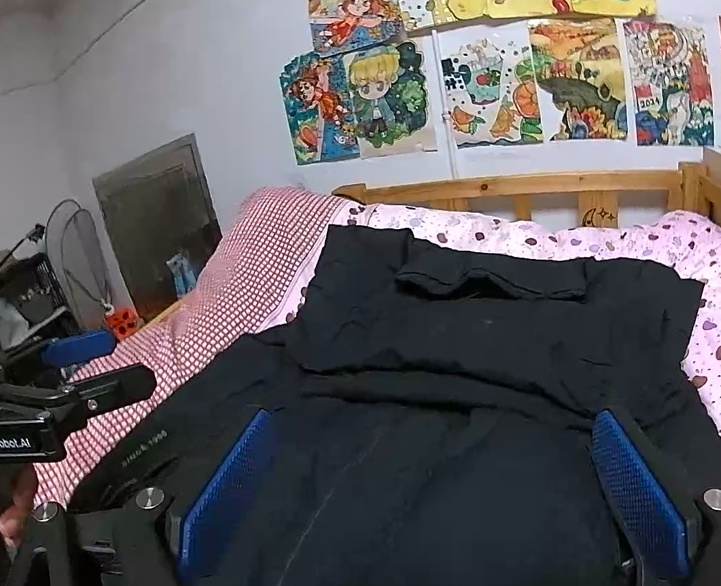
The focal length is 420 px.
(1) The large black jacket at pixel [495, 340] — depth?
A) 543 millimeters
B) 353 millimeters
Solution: B
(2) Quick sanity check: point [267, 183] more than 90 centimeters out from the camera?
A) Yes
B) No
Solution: A
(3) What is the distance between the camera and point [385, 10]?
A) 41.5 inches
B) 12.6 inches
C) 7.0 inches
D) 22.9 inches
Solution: A
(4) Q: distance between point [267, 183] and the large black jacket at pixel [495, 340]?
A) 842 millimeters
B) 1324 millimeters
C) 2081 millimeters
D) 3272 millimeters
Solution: B
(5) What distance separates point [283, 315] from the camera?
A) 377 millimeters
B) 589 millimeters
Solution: B
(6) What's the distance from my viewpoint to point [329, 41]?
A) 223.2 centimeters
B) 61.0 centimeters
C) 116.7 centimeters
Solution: C
